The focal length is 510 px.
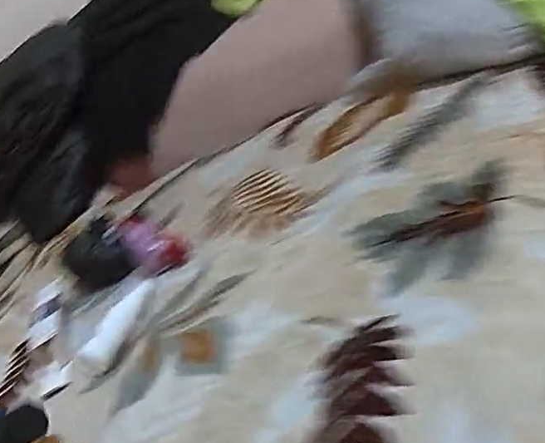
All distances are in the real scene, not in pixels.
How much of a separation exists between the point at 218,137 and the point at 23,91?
34.6cm

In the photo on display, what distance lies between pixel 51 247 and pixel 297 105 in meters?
0.429

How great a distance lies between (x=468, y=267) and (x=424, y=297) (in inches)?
1.56

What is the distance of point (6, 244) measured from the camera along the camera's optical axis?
2.572 ft

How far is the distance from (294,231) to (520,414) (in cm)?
27.9

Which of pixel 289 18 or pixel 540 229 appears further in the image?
pixel 289 18

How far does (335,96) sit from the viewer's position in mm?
786

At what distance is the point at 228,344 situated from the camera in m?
0.376

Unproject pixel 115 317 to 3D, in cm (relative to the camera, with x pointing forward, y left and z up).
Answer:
(44.1, 14.3, -8.1)

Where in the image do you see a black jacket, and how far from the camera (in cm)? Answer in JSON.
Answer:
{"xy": [61, 129], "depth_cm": 77.1}

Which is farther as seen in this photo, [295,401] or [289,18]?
[289,18]

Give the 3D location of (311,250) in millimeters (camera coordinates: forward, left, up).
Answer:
(426, -32, -24)

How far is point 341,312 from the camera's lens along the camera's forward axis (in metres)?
0.349

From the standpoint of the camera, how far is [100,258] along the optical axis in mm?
526

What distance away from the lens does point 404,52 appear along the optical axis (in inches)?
24.23

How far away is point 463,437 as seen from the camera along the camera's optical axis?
0.225 metres

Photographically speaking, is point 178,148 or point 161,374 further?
point 178,148

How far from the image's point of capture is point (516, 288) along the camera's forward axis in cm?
29.2

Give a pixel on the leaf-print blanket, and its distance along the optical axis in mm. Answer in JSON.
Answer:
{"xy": [517, 295], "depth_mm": 287}
